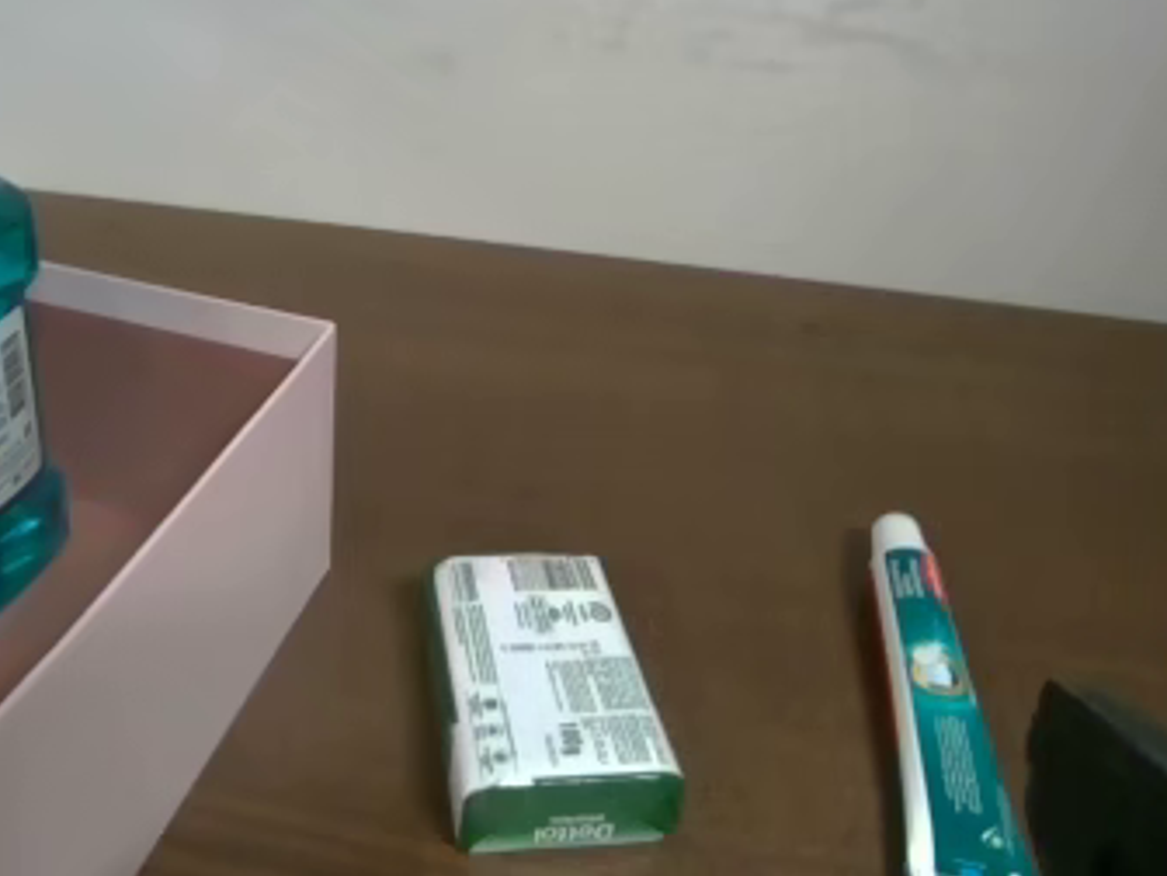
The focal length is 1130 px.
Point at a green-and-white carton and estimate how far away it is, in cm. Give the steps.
Location: (560, 752)
Opposite edges: (447, 711), (644, 688)
Size in the image = √((644 − 447)² + (711 − 688)²) = 198 px
Actual size ≈ 5.3 cm
Depth = focal length × actual size / size in the image = 1130 × 5.3 / 198 = 30.2 cm
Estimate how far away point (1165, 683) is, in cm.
35.7
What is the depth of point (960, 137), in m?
0.57
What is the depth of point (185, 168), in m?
0.65
